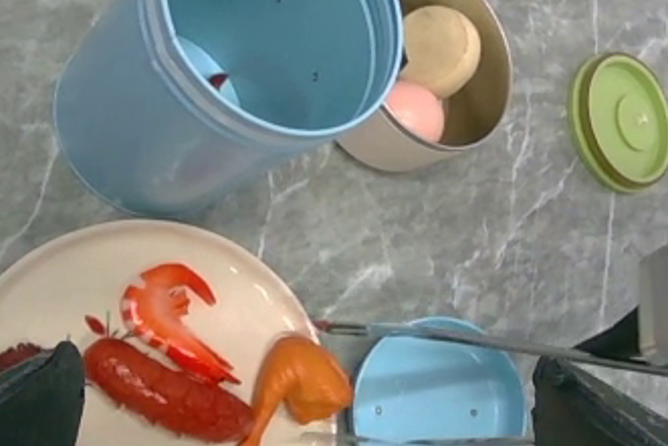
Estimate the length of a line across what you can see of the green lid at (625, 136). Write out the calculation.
True span ≈ 11.1 cm
Endpoints: (605, 56), (639, 191)
Apparent span = √((639 − 605)² + (191 − 56)²) = 139 px
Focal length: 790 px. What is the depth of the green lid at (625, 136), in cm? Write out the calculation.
Distance = focal length × true span / apparent span = 790 × 11.1 / 139 = 63.1 cm
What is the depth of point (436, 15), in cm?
48.8
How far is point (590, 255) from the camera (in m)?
0.606
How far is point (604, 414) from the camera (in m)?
0.112
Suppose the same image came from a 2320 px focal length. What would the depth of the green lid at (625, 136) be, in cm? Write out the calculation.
Distance = focal length × true span / apparent span = 2320 × 11.1 / 139 = 185.3 cm
